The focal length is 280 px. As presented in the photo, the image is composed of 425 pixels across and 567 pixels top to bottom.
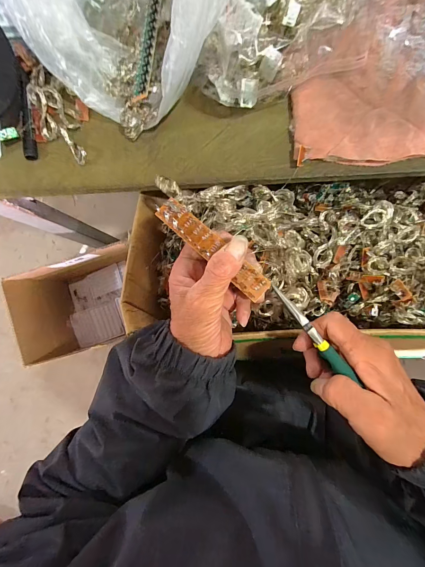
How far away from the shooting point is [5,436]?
3.931ft

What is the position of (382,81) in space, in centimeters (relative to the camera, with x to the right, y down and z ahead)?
(19.4, -23.0, 31.4)

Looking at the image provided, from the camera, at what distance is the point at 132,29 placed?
350 millimetres

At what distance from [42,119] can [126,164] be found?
11.7cm

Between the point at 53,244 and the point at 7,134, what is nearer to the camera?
the point at 7,134

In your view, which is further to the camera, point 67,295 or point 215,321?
point 67,295

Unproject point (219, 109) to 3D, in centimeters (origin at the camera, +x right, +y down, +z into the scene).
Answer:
(1.0, -21.3, 34.6)

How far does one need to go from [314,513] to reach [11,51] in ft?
1.821

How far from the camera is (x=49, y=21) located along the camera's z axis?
0.307 meters

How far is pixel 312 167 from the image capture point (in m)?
0.326

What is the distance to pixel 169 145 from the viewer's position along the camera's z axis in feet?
1.161

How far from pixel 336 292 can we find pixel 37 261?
1200 millimetres

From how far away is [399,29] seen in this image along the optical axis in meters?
0.314

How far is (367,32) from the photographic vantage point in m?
0.317

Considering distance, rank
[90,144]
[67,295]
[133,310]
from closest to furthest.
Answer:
[133,310] → [90,144] → [67,295]

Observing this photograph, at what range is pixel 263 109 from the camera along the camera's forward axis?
337 millimetres

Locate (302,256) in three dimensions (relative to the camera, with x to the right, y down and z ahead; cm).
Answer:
(8.4, -2.5, 25.4)

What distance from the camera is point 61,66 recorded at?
1.049ft

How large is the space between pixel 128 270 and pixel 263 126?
240mm

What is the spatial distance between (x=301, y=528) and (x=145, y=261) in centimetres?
31.9

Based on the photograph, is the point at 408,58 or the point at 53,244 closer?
the point at 408,58

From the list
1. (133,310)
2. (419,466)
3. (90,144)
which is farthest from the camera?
(90,144)

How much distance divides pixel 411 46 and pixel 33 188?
0.485m
